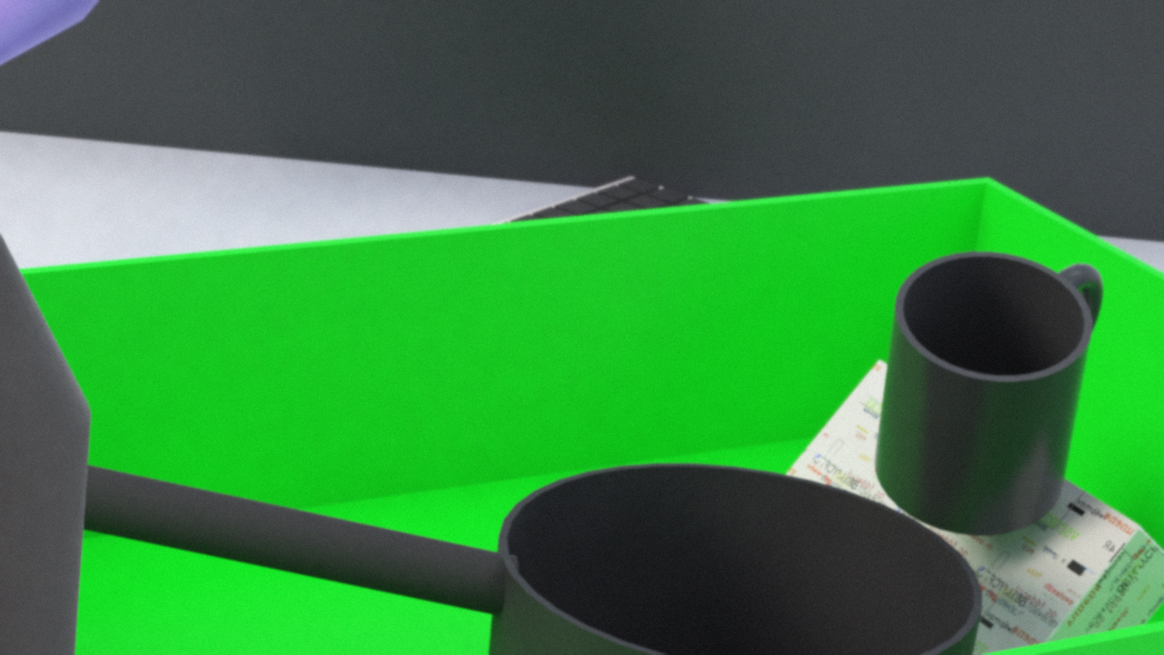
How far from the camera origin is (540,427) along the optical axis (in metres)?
1.468

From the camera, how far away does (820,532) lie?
1.265m

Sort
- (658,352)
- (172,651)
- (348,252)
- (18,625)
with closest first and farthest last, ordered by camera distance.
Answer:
1. (18,625)
2. (172,651)
3. (348,252)
4. (658,352)

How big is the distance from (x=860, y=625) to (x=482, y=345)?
0.247 m

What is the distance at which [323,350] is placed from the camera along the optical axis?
1394 mm

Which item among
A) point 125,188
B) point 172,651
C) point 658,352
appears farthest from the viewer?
point 125,188

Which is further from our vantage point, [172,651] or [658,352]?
[658,352]

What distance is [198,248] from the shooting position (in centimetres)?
169.8

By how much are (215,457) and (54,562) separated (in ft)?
1.613

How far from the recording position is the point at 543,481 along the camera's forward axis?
1471mm

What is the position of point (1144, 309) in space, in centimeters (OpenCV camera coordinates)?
(24.2, -0.8, 146.6)

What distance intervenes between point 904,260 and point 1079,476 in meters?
0.125

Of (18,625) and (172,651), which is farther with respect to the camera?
(172,651)

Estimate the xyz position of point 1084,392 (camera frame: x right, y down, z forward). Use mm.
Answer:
(222, 29, 1506)

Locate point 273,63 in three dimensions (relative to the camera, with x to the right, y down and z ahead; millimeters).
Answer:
(-165, -141, 1821)

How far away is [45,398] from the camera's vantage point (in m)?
0.882

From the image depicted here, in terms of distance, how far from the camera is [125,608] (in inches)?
51.72

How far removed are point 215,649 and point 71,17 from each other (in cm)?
36.0

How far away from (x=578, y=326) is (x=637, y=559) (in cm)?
20.8

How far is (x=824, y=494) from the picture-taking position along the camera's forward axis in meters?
1.260

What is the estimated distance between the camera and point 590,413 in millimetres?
1479

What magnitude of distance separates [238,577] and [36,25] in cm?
30.3

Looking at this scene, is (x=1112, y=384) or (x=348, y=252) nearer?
(x=348, y=252)
